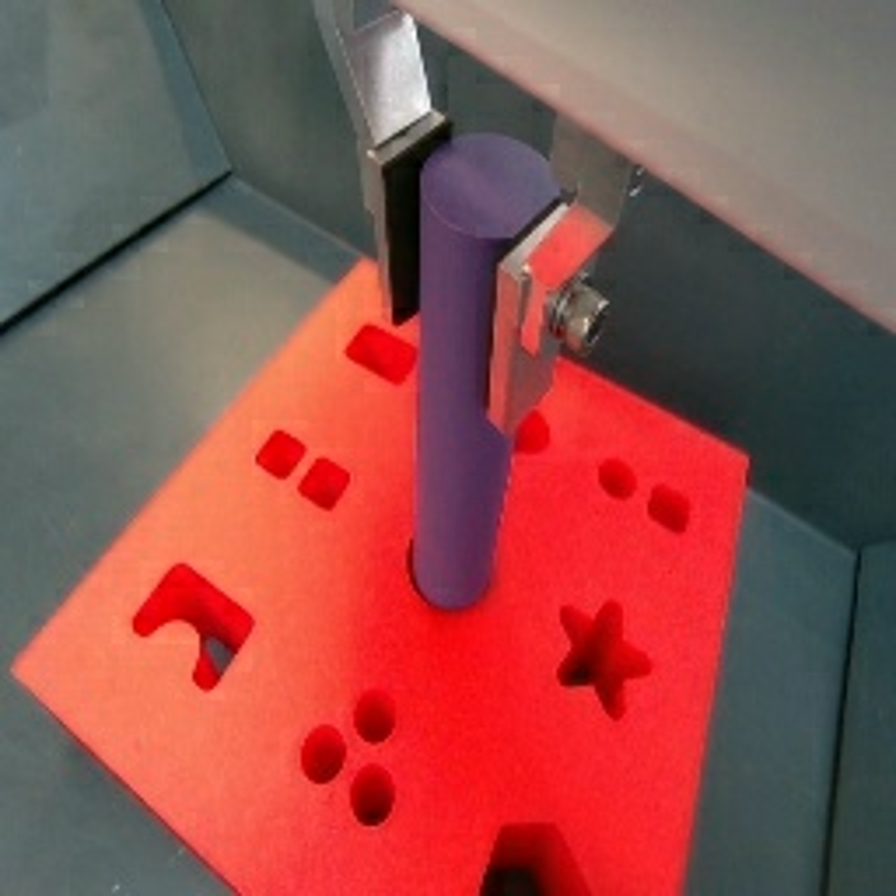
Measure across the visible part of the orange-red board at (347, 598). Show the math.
Actual size ~ 23.0 cm
Edge pixels: (153, 501), (697, 774)
Size in pixels = sqrt((697 - 153)**2 + (774 - 501)**2) = 609 px
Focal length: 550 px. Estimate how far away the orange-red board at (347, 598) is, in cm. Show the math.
Distance from the camera = focal length * actual size / size in pixels = 550 * 23.0 / 609 = 20.8 cm
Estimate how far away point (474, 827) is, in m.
0.18
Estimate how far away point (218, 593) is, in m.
0.22
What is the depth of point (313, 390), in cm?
27.3
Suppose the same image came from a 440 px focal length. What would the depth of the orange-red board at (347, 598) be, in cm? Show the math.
Distance from the camera = focal length * actual size / size in pixels = 440 * 23.0 / 609 = 16.6 cm
